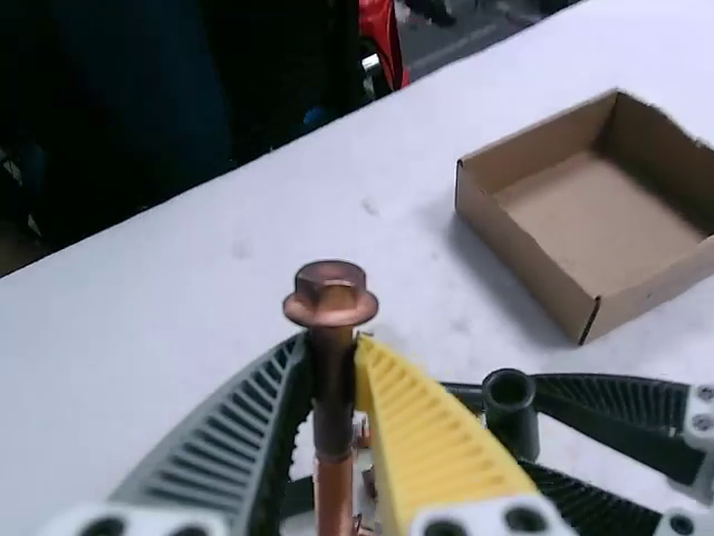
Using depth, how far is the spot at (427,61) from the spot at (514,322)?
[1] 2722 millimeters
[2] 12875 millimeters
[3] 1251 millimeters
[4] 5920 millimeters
3
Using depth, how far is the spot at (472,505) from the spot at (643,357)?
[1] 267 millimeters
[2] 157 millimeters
1
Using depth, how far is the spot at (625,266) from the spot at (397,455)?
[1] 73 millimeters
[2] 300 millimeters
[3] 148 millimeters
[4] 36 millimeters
2
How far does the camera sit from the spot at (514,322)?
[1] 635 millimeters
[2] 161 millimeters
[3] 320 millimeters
3
